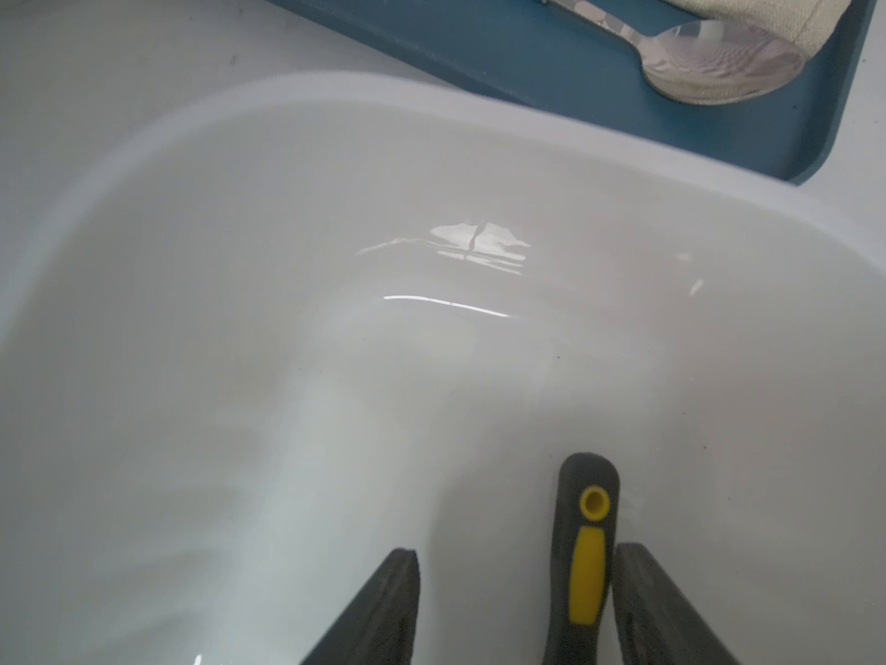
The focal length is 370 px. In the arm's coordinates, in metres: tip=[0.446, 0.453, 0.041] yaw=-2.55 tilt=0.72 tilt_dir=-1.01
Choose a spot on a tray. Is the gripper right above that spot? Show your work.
Tray: at (518, 51)
Going straight down, the gripper lands at: (498, 540)
Gap right in the image ≈ 0.008 m
Gap up in the image ≈ 0.160 m
Image right, in the arm's axes = (cos(yaw), sin(yaw)) = (cos(-2.55), sin(-2.55)) = (-0.830, -0.558)
Image up, in the arm's axes = (-sin(yaw), cos(yaw)) = (0.558, -0.830)
Move = gap right · image right + gap up · image up = 0.008 · (-0.830, -0.558) + 0.160 · (0.558, -0.830) = (0.083, -0.137) m
Goal = tip + move = (0.446, 0.453) + (0.083, -0.137) = (0.529, 0.316) m
Distance to move = √(0.083² + (-0.137)²) = 0.160 m
Lined up (within 0.02 m)? 0.160 ≥ 0.02, so no
